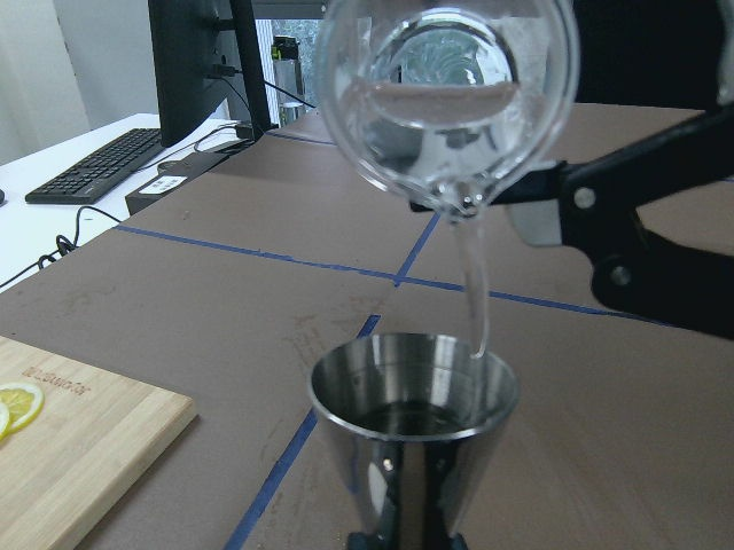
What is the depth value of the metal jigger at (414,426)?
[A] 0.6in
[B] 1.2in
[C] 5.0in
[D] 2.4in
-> [C] 5.0in
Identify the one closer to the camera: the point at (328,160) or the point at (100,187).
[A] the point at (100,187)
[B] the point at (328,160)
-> [B] the point at (328,160)
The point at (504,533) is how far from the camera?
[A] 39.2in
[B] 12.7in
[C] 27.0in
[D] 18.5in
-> [B] 12.7in
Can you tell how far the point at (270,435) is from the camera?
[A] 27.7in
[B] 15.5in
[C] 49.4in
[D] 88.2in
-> [B] 15.5in
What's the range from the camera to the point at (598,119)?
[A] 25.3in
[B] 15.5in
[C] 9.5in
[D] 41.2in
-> [D] 41.2in
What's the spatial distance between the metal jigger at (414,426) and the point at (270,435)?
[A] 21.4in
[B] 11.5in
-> [B] 11.5in
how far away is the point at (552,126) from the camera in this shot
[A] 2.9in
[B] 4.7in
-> [B] 4.7in
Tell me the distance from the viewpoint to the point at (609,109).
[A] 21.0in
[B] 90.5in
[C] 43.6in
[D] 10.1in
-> [C] 43.6in
